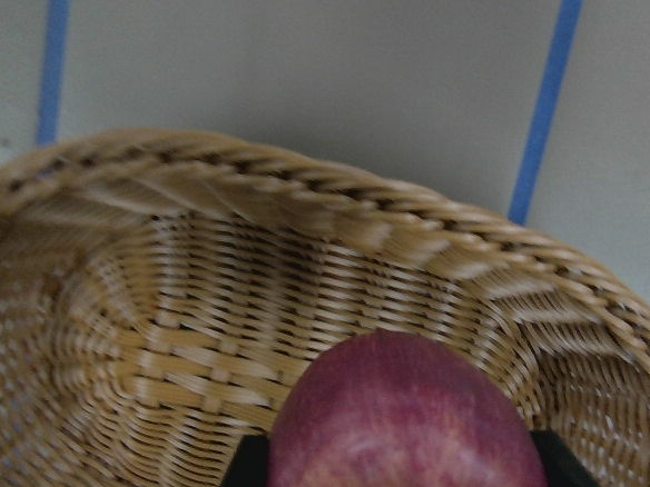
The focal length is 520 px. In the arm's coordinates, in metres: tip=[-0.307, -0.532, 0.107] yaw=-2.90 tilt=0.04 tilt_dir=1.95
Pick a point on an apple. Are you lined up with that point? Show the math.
Apple: at (396, 439)
Where the gripper would land: (396, 453)
Gap right in the picture ≈ -0.002 m
Gap up in the picture ≈ 0.020 m
Picture right, in the arm's axes = (cos(yaw), sin(yaw)) = (cos(-2.90), sin(-2.90)) = (-0.971, -0.239)
Picture up, in the arm's axes = (-sin(yaw), cos(yaw)) = (0.239, -0.971)
Move = gap right · picture right + gap up · picture up = -0.002 · (-0.971, -0.239) + 0.020 · (0.239, -0.971) = (0.007, -0.019) m
Target = tip + move = (-0.307, -0.532) + (0.007, -0.019) = (-0.300, -0.551) m
Distance to move = √(0.007² + (-0.019)²) = 0.02025 m
Lined up (within 0.02 m)? 0.02025 ≥ 0.02, so no
